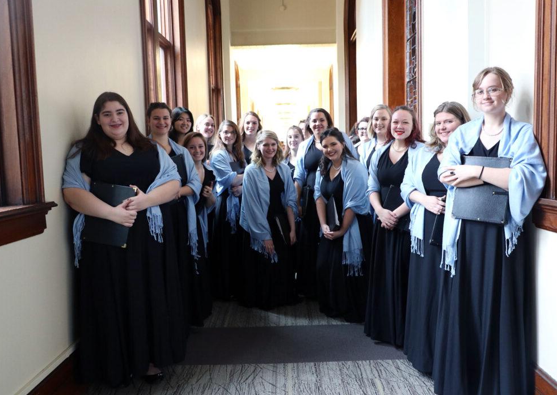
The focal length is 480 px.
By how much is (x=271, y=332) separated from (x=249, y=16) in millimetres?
7846

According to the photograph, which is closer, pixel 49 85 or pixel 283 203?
pixel 49 85

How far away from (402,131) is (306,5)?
7.74 meters

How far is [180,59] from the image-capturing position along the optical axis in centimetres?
533

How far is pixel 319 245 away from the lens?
12.4 feet

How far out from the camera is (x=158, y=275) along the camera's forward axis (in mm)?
2483

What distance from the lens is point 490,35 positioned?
8.79ft

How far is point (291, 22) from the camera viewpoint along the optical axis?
9.81 m

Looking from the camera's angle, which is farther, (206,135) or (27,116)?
(206,135)

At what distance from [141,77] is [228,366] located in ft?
7.71

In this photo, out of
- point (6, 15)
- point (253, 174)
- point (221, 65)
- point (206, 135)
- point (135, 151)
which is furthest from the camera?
point (221, 65)

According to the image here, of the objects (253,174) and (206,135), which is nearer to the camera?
(253,174)

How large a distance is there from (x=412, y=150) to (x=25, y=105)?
80.2 inches

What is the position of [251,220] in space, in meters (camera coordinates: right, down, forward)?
(-0.20, 0.17, 3.63)

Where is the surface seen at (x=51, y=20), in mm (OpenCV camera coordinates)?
(-1071, -837, 2268)

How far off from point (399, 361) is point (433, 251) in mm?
734

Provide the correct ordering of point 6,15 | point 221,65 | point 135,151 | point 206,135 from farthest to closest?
point 221,65 > point 206,135 > point 135,151 > point 6,15

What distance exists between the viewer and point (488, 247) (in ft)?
6.77

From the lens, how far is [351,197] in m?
3.40

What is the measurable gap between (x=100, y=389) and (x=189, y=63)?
13.9 feet

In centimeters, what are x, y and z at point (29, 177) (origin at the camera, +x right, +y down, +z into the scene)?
(-106, -9, 204)

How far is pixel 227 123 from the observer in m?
3.91

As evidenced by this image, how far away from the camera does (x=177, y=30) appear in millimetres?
5296
